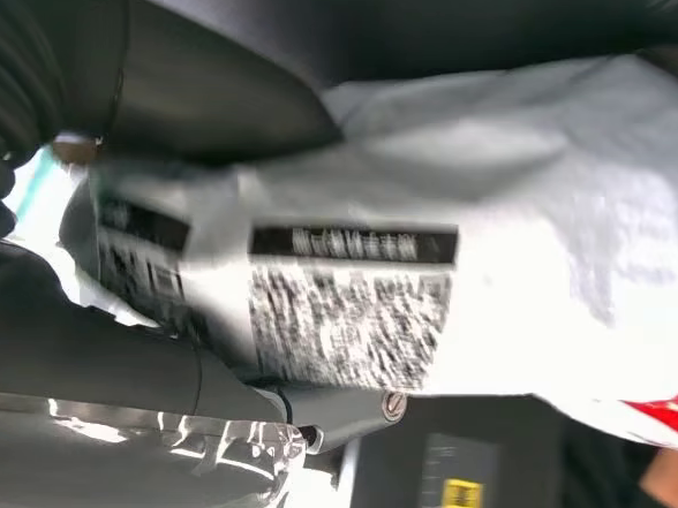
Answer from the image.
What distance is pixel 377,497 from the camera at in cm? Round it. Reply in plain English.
Estimated at 34 cm.
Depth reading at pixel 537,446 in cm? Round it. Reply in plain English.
Roughly 35 cm.
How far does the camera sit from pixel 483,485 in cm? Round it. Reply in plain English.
34 cm or so.
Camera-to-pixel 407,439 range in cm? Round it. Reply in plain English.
I'd say 35 cm.
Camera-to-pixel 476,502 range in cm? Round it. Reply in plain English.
Roughly 34 cm from the viewpoint.
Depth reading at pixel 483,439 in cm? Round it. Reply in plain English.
Depth: 35 cm.
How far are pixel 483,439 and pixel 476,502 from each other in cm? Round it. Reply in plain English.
It comes to 4 cm.
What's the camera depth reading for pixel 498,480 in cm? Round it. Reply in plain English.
34 cm from the camera.
